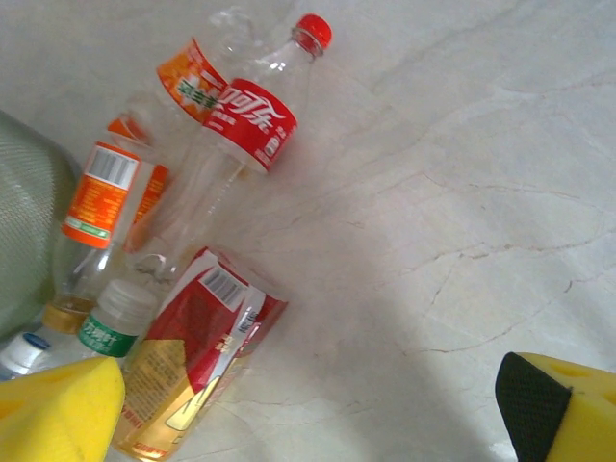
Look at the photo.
What forward distance along the approach axis separates the fingertips from the red label located at (248, 115)? [mm] Digits only.

212

What move in the plane perpendicular to the gripper's axis makes the tool tip face the red label located at (248, 115) head-on? [mm]

left 42; up 28

